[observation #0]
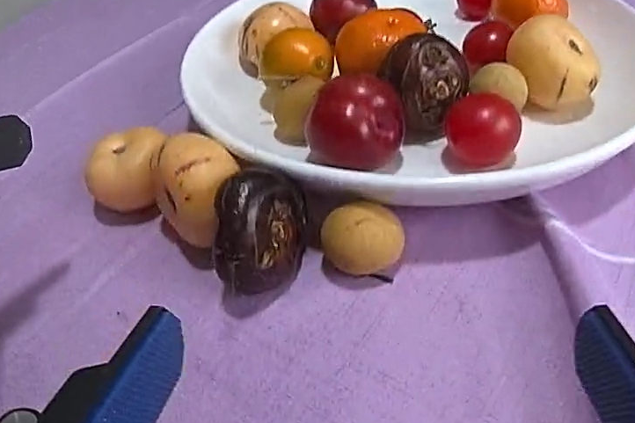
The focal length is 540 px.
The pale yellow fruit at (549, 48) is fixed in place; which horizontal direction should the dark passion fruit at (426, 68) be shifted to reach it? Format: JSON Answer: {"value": "right"}
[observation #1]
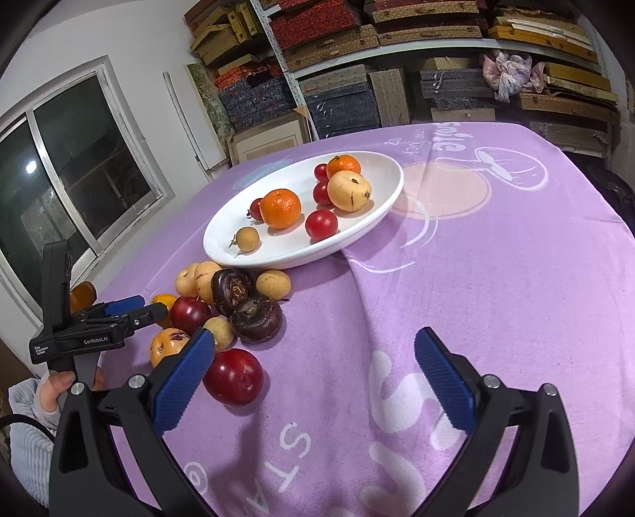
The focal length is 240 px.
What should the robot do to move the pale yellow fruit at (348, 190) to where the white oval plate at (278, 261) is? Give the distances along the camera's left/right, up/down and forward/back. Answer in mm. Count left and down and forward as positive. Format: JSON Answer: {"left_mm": 64, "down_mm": 73, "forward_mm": -46}
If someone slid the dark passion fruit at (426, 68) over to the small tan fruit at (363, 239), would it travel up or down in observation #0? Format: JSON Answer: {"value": "down"}
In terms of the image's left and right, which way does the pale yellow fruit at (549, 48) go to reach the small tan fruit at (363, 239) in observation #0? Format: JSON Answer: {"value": "left"}
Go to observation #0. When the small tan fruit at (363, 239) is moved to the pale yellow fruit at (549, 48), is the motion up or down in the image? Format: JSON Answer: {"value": "up"}
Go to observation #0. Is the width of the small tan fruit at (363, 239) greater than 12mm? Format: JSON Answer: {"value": true}
